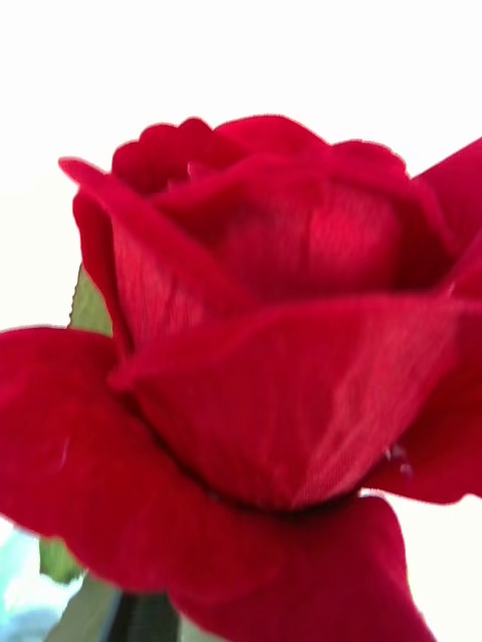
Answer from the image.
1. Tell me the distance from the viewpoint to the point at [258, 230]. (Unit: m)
I'd say 0.062m.
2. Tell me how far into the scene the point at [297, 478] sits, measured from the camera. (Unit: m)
0.063m from the camera.
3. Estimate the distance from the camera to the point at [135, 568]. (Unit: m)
Looks like 0.053m.
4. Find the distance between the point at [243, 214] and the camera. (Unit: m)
0.062m, roughly.
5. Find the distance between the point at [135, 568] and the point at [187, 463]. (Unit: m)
roughly 0.017m
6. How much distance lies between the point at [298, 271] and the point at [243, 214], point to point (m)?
About 0.013m apart.
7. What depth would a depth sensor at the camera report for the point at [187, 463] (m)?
Approximately 0.067m.
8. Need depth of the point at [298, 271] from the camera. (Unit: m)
That's 0.064m.
